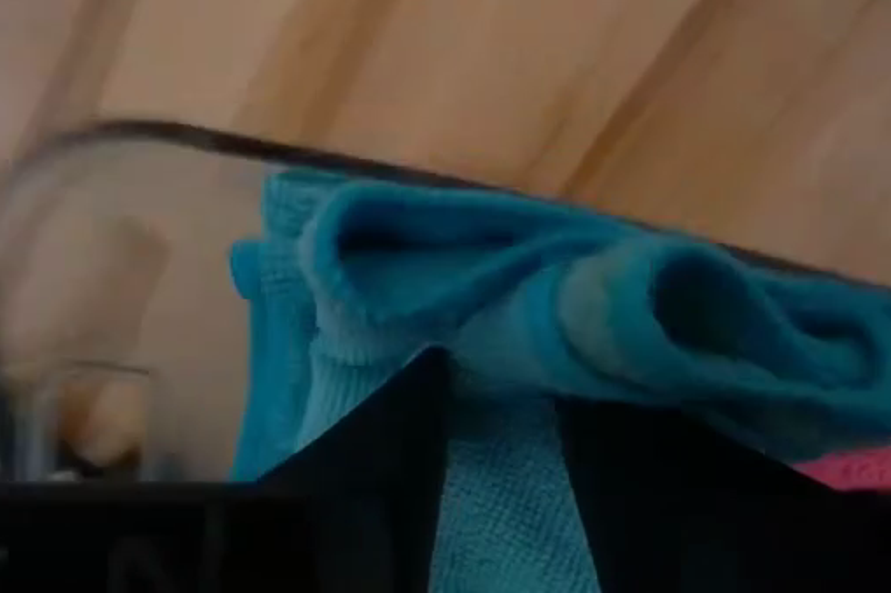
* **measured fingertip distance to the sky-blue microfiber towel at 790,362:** 4.8 cm
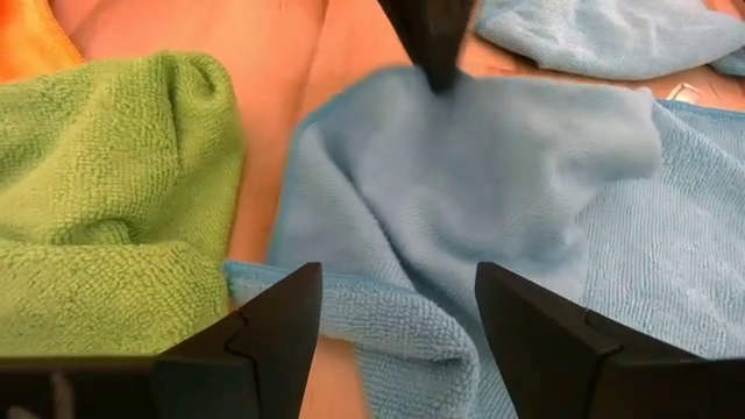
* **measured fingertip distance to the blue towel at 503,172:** 8.5 cm
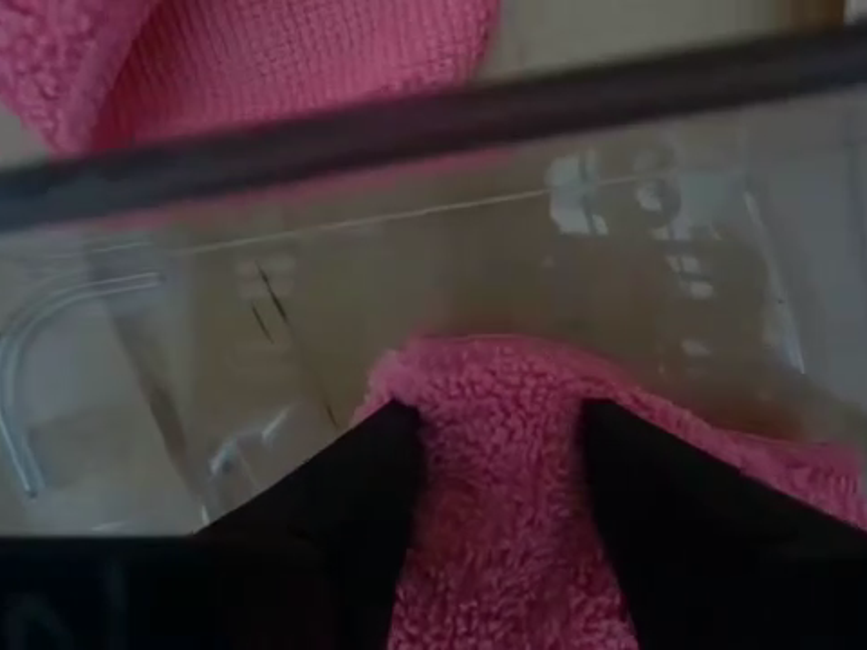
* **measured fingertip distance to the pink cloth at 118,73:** 8.5 cm
